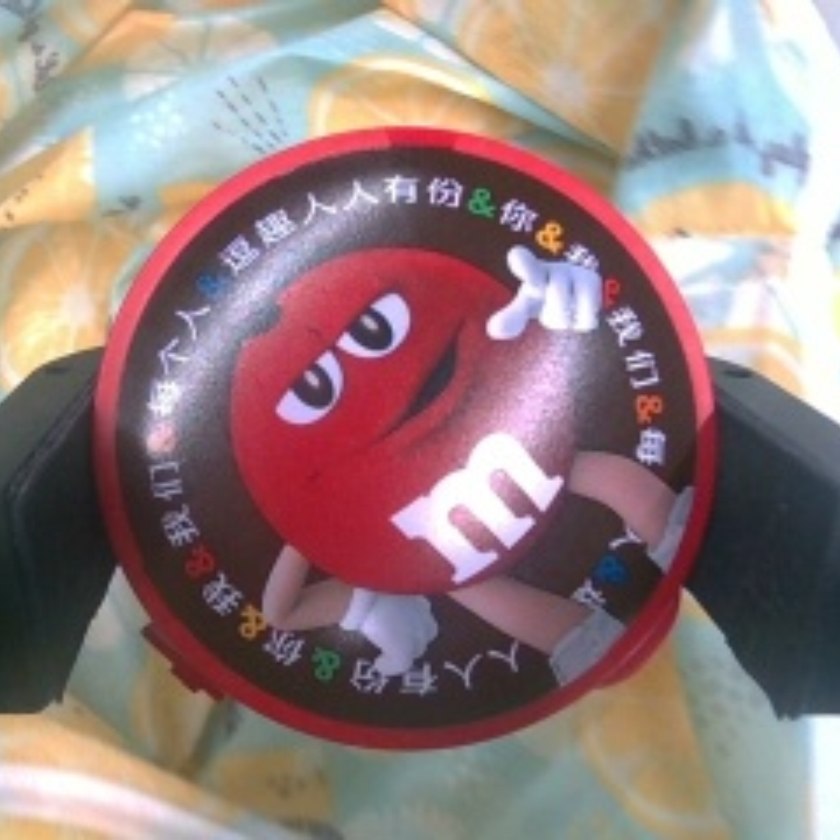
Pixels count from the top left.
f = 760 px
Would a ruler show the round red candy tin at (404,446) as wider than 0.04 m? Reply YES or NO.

YES

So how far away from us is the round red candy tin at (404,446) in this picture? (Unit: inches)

3.4

